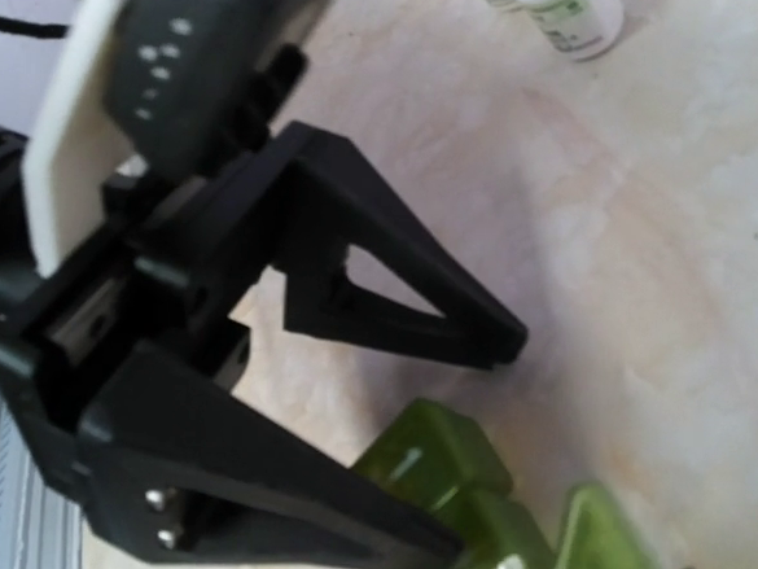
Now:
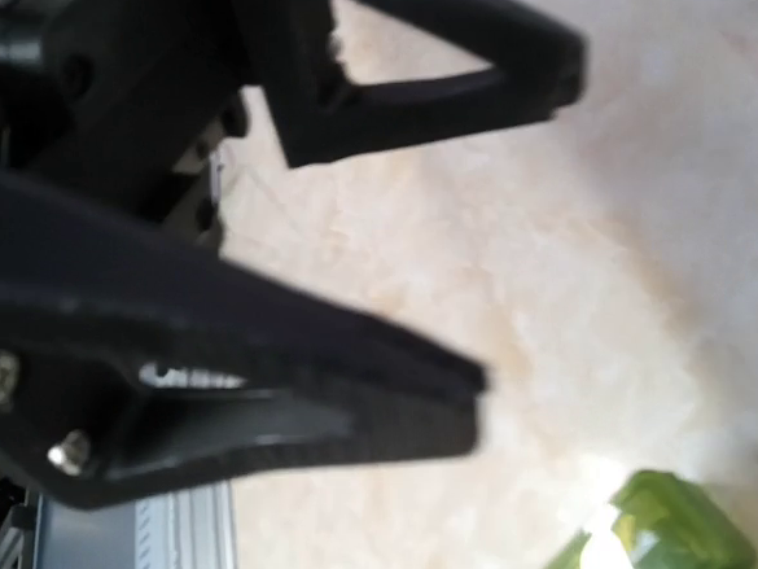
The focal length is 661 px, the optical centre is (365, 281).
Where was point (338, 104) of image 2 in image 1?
moved
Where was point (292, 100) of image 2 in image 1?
moved
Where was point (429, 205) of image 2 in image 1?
hidden
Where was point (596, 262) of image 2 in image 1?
hidden
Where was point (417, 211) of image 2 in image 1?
hidden
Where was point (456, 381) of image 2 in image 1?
moved
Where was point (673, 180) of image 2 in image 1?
[472, 198]
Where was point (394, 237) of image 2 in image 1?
hidden
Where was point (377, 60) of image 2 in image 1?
hidden
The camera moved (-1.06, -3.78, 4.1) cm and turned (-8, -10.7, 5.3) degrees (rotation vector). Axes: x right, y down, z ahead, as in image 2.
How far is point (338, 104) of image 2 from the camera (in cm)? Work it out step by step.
In image 1: it moved, so can't triangulate
Estimated depth ≈ 15.0 cm
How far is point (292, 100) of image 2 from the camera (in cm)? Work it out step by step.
In image 1: it moved, so can't triangulate
Estimated depth ≈ 14.7 cm
